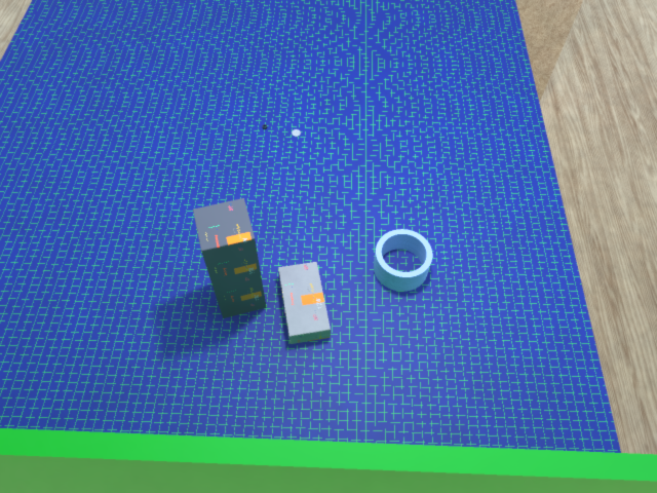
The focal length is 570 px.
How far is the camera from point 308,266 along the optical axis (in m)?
0.964

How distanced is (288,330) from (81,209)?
0.472 m

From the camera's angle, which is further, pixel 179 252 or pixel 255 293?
pixel 179 252

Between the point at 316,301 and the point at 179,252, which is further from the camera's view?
the point at 179,252

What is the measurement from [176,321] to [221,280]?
0.151 m

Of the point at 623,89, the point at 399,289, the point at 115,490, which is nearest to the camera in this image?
the point at 115,490

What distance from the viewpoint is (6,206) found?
1.062m

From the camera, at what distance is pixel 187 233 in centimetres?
103.5

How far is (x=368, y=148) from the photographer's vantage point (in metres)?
1.153

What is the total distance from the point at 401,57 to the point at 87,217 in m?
0.761

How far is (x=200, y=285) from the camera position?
38.52 inches

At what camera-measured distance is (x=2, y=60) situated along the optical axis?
1281mm

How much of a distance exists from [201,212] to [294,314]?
0.750 feet

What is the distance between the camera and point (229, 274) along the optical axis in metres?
0.838

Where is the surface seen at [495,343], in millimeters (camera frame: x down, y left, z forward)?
(157, -270, 928)

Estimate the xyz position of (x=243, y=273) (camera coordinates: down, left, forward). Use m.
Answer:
(0.040, 0.125, 0.847)

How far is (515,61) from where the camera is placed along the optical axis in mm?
1304

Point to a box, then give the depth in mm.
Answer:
(231, 257), 802 mm
